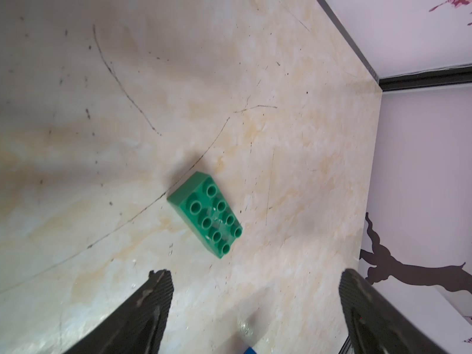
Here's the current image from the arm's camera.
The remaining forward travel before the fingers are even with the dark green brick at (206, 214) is 2.2 inches.
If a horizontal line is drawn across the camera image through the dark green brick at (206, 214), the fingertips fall below it.
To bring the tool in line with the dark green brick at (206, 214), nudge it left.
